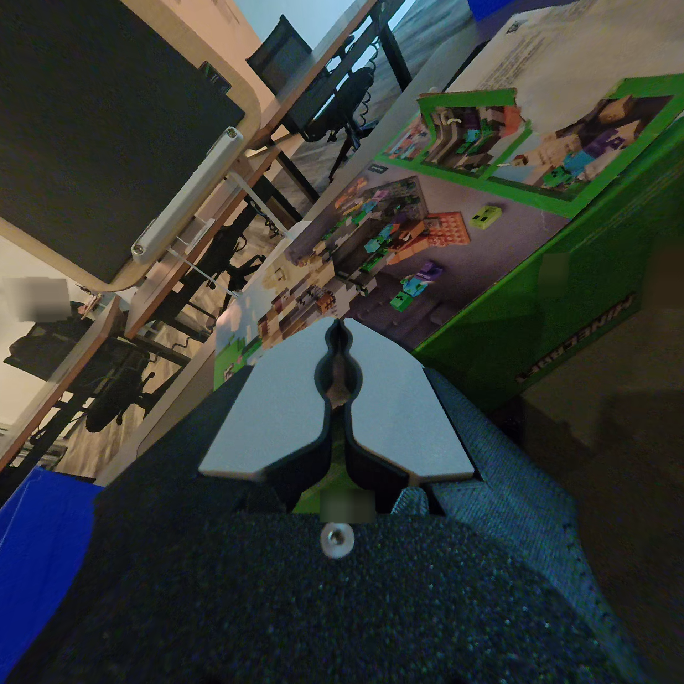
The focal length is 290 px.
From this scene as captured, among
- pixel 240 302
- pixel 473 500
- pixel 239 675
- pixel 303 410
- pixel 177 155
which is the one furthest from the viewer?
pixel 177 155

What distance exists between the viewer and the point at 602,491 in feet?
0.42

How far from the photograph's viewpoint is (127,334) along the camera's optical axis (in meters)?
1.42

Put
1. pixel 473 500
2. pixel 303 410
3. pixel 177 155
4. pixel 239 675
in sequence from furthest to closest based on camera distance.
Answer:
pixel 177 155 → pixel 303 410 → pixel 473 500 → pixel 239 675

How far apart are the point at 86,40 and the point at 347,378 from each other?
1.734ft

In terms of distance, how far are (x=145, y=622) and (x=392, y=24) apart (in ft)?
21.33

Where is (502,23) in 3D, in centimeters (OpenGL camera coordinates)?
(24.3, 48.2, -43.5)

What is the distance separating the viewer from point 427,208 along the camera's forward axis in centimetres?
16.4

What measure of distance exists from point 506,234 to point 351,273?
8.6 cm

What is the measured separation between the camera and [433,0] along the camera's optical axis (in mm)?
3704

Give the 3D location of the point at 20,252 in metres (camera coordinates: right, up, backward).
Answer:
(-3.592, 1.001, -3.206)

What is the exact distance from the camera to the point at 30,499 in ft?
1.23

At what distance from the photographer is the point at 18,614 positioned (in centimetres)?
28.1

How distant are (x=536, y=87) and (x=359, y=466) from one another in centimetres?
21.3

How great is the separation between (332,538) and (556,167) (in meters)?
0.16

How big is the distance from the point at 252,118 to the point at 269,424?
0.46 meters

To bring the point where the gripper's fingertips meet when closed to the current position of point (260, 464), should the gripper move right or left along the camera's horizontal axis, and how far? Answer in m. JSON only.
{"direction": "left", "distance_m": 0.017}

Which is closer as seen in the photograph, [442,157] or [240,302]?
[442,157]

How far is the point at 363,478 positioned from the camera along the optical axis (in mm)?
73

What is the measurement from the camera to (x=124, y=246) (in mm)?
361

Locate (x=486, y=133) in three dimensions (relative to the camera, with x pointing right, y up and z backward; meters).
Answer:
(0.082, 0.118, -0.163)

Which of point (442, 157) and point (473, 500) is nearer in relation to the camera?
point (473, 500)

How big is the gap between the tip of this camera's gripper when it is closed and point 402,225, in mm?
76

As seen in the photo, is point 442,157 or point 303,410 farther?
point 442,157

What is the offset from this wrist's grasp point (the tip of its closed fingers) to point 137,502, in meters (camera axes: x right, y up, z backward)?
(-0.040, -0.041, 0.086)

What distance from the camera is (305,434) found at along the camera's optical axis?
0.07 metres

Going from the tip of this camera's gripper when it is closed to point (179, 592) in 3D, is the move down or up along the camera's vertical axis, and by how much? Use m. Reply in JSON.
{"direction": "down", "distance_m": 0.046}
